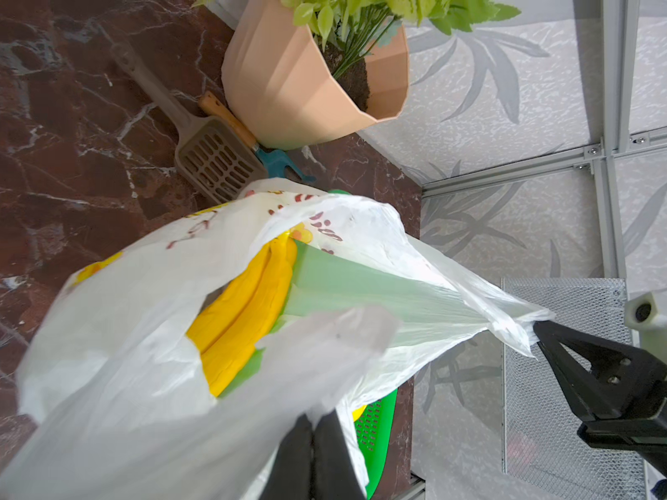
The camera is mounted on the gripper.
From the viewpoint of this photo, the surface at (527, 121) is 59 cm away.
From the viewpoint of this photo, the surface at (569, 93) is 52 cm away.
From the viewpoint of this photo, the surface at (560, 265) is 65 cm away.
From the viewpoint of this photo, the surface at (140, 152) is 29 cm away.
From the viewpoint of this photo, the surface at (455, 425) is 71 cm away.
